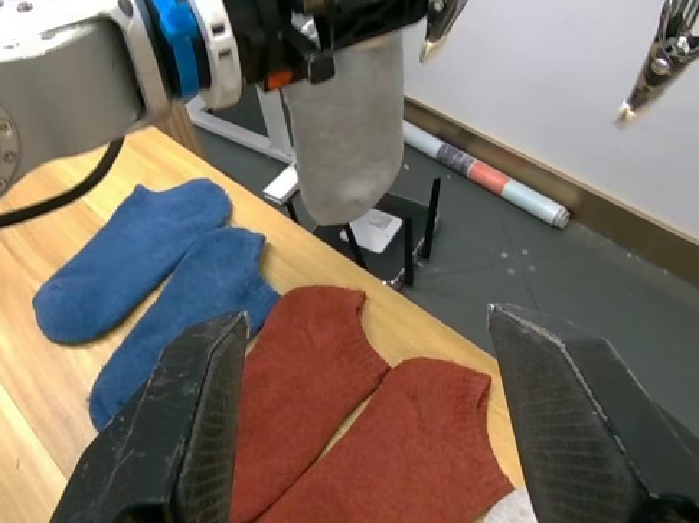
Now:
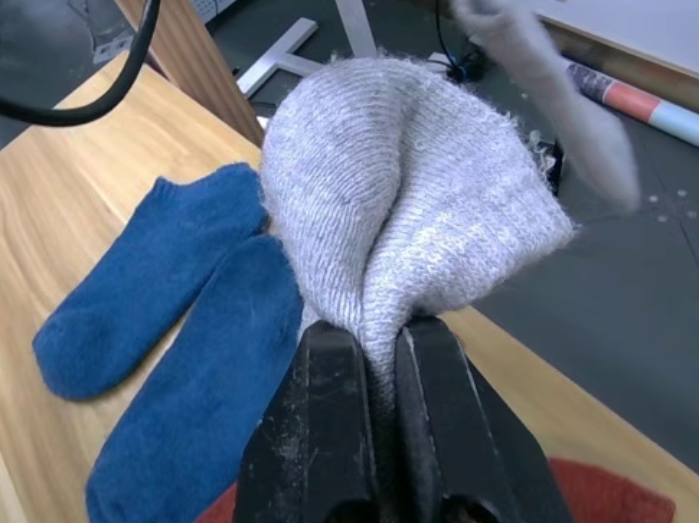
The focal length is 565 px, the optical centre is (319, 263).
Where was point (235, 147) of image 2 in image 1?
[198, 168]
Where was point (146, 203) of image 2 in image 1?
[126, 204]
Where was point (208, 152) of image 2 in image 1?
[175, 170]
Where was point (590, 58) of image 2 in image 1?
[458, 141]
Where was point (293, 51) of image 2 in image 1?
[207, 110]
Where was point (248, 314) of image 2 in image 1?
[216, 280]
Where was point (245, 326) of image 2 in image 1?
[214, 288]
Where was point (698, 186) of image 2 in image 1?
[537, 247]
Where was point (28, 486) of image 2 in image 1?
[31, 406]
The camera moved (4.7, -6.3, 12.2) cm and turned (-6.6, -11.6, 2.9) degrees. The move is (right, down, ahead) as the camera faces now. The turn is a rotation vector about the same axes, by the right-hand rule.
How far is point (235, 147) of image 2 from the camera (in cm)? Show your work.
Same point in image 1: (198, 168)
Lens distortion: small
With the camera's turn undone = (198, 168) rotated by (6.6, 11.6, -2.9) degrees = (306, 106)
Parallax in x = 306 - 235 = 71 px
Pixels from centre = 306 - 319 = -13 px
Depth = (focal length * move right - pixels from centre * move ahead) / parallax = (565 * 4.7 - (-13) * 12.2) / 71 = (2655.5 - (-158.6)) / 71 = 2814.1 / 71 = 39.6 cm
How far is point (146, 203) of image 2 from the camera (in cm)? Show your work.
Same point in image 1: (126, 204)
Lens distortion: small
With the camera's turn undone = (126, 204) rotated by (6.6, 11.6, -2.9) degrees = (241, 148)
Parallax in x = 241 - 146 = 95 px
Pixels from centre = 241 - 319 = -78 px
Depth = (focal length * move right - pixels from centre * move ahead) / parallax = (565 * 4.7 - (-78) * 12.2) / 95 = (2655.5 - (-951.6)) / 95 = 3607.1 / 95 = 38.0 cm
